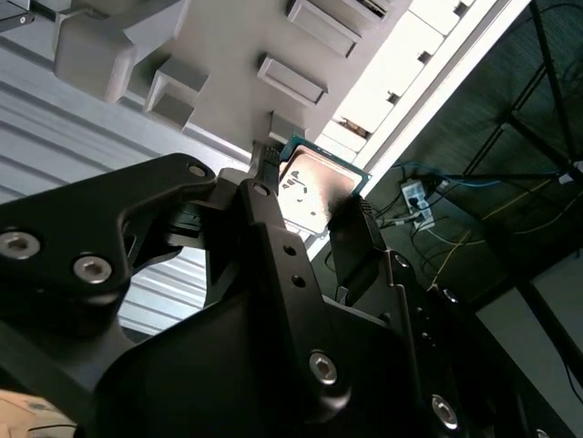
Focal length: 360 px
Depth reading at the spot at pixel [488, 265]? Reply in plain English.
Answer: 1586 mm, roughly.
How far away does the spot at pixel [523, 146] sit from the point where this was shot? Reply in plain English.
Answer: I'd say 1233 mm.
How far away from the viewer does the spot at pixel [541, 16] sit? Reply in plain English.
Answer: It's 1009 mm away.
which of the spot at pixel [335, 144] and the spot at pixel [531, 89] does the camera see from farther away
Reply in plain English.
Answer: Farther: the spot at pixel [531, 89]
